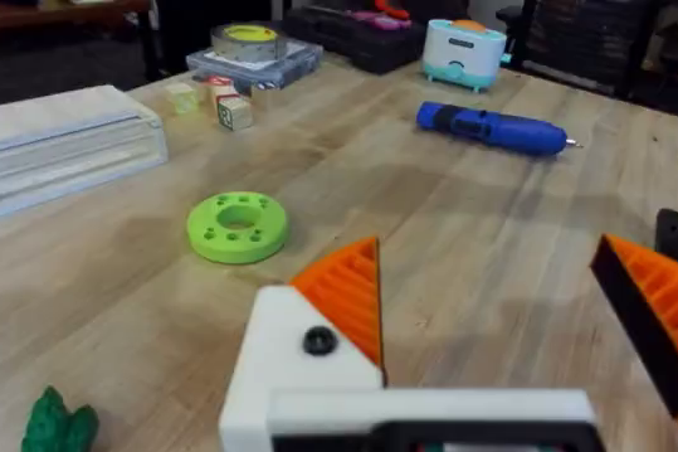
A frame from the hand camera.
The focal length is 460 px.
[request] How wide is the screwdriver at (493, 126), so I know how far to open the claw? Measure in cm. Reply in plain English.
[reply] The real width of the screwdriver at (493, 126) is roughly 4.5cm.
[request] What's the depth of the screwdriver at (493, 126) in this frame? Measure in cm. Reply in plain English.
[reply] The distance between the lens and the screwdriver at (493, 126) is 61.3cm.
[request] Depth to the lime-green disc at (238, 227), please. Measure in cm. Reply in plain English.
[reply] The lime-green disc at (238, 227) has a depth from the camera of 43.3cm.
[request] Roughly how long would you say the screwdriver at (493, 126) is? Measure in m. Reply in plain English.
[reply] At full length, the screwdriver at (493, 126) measures close to 0.208m.
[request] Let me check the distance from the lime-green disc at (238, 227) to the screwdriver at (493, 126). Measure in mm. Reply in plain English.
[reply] The segment joining the lime-green disc at (238, 227) and the screwdriver at (493, 126) has a length of 364mm.
